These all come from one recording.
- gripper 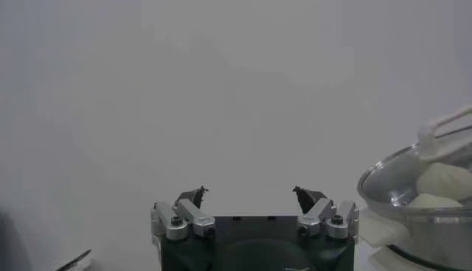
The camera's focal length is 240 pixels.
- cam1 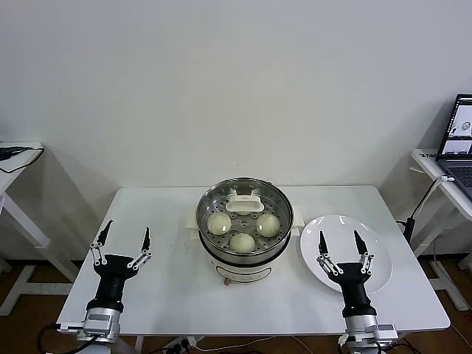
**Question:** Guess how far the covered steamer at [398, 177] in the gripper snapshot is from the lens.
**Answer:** About 42.3 cm.

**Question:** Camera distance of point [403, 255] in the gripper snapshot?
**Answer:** About 29.6 cm.

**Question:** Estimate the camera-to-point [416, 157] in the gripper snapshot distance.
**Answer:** About 43.1 cm.

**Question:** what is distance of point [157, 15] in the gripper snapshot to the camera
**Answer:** About 60.4 cm.

